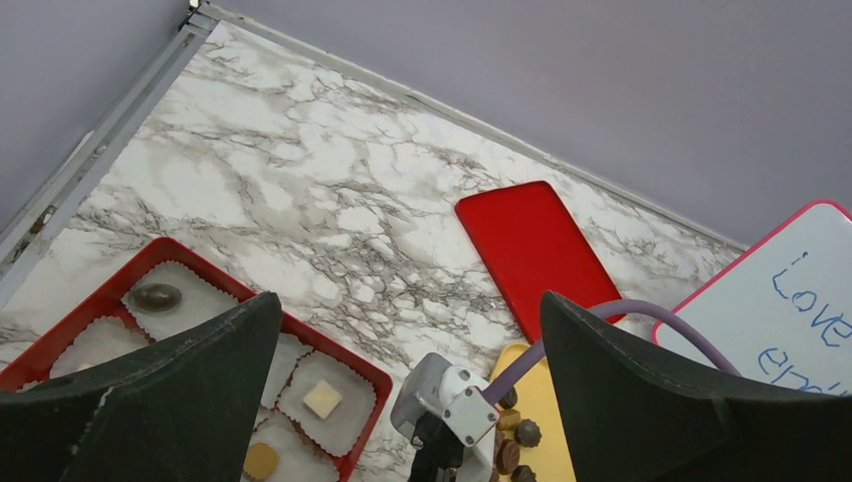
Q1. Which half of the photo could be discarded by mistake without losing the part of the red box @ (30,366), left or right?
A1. right

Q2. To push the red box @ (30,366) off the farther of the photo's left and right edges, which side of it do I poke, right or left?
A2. left

